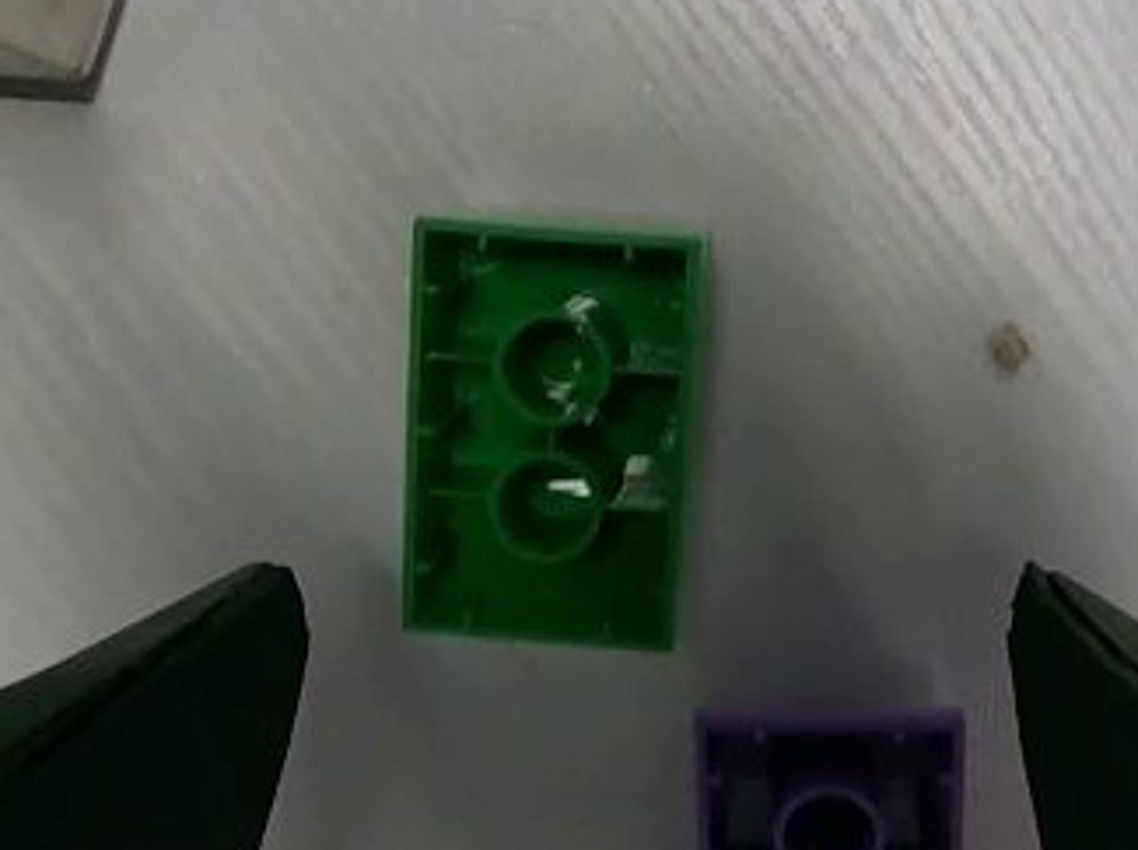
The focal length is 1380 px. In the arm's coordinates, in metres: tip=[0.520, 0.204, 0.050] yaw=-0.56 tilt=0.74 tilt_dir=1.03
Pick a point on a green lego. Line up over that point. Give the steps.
Green lego: pixel (551, 355)
Going straight down, the gripper lands at: (658, 580)
Offset right in the image: about -0.012 m
Offset up in the image: about 0.025 m
Image right, in the arm's axes = (cos(yaw), sin(yaw)) = (cos(-0.56), sin(-0.56)) = (0.847, -0.531)
Image up, in the arm's axes = (-sin(yaw), cos(yaw)) = (0.531, 0.847)
Move = offset right * image right + offset up * image up = -0.012 * (0.847, -0.531) + 0.025 * (0.531, 0.847) = (0.003, 0.028) m
Target = tip + move = (0.520, 0.204) + (0.003, 0.028) = (0.523, 0.232) m
Distance to move = sqrt(0.003^2 + 0.028^2) = 0.028 m
Already lined up (within 0.02 m)? 0.028 >= 0.02, so no
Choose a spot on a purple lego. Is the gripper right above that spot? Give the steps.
Purple lego: pixel (831, 813)
Going straight down, the gripper lands at: (658, 580)
Offset right in the image: about 0.021 m
Offset up in the image: about -0.029 m
Image right, in the arm's axes = (cos(yaw), sin(yaw)) = (cos(-0.56), sin(-0.56)) = (0.847, -0.531)
Image up, in the arm's axes = (-sin(yaw), cos(yaw)) = (0.531, 0.847)
Move = offset right * image right + offset up * image up = 0.021 * (0.847, -0.531) + (-0.029) * (0.531, 0.847) = (0.002, -0.036) m
Target = tip + move = (0.520, 0.204) + (0.002, -0.036) = (0.522, 0.168) m
Distance to move = sqrt(0.002^2 + (-0.036)^2) = 0.036 m
Lined up (within 0.02 m)? 0.036 >= 0.02, so no
